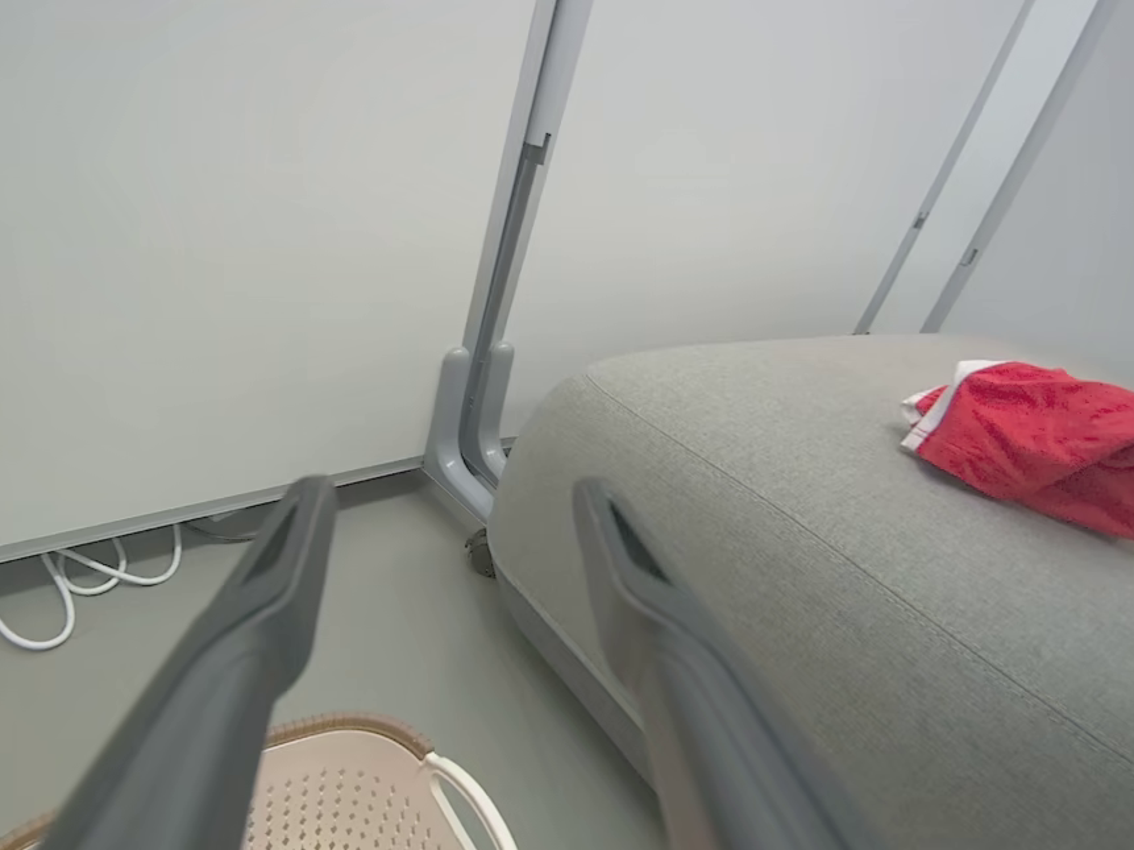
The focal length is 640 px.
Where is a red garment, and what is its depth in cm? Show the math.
Location: (1070, 450)
Opposite edges: (1049, 515), (1094, 381)
Size in pixels = √((1094 − 1049)² + (515 − 381)²) = 141 px
Physical size ≈ 9.5 cm
Depth = focal length × physical size / size in pixels = 640 × 9.5 / 141 = 43.1 cm
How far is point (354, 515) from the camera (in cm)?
88.0
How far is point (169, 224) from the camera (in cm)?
54.6
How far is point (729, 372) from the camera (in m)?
0.59
